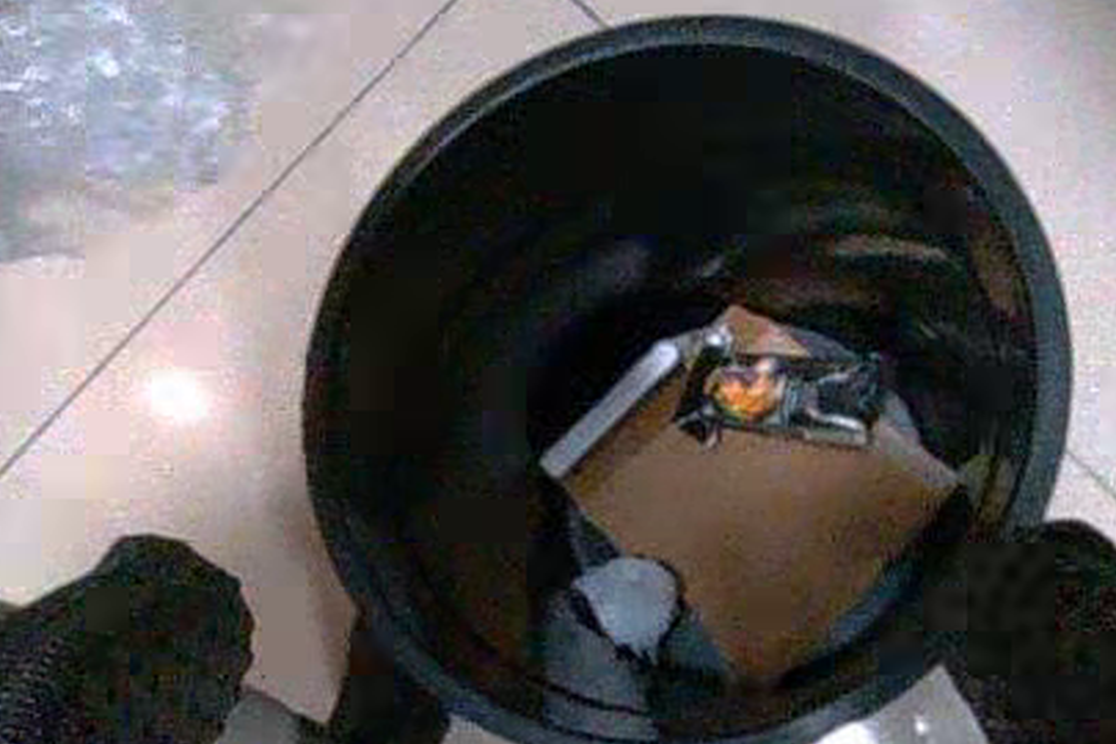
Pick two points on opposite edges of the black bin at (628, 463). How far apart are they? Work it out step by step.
Physical size ≈ 25.0 cm
Endpoints: (450, 706), (912, 78)
Size in pixels = sqrt((912 - 450)^2 + (706 - 78)^2) = 780 px
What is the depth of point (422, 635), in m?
0.401
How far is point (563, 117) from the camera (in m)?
0.406
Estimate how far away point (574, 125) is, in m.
0.413
